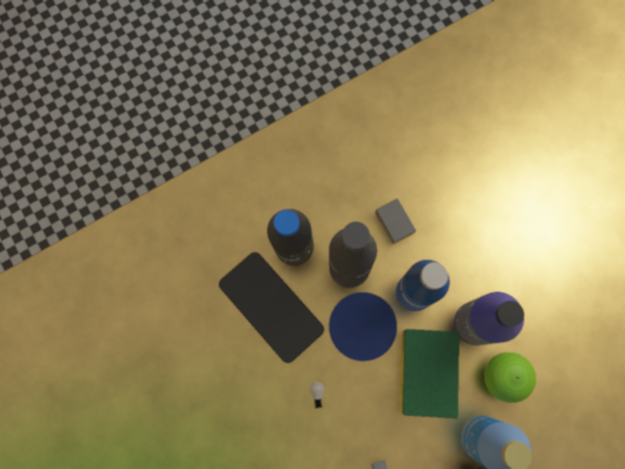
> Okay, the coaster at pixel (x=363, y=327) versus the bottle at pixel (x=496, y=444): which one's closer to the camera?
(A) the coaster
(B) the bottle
(B)
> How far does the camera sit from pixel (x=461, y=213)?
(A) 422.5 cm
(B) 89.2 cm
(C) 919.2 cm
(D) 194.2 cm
(B)
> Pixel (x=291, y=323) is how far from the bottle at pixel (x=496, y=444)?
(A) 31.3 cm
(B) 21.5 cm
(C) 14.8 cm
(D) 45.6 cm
(A)
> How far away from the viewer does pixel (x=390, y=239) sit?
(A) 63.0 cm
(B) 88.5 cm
(B)
